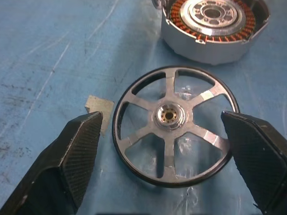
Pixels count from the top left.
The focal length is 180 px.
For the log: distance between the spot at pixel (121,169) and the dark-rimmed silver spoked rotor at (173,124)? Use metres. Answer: approx. 0.050m
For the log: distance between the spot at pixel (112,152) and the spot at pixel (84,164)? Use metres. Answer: approx. 0.056m
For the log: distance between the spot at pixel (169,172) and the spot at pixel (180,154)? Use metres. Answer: approx. 0.029m
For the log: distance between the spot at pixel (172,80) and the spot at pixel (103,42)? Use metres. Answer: approx. 0.099m
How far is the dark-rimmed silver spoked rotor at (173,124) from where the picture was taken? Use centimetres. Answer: approx. 10.8cm
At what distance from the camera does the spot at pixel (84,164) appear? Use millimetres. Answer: approx. 75mm
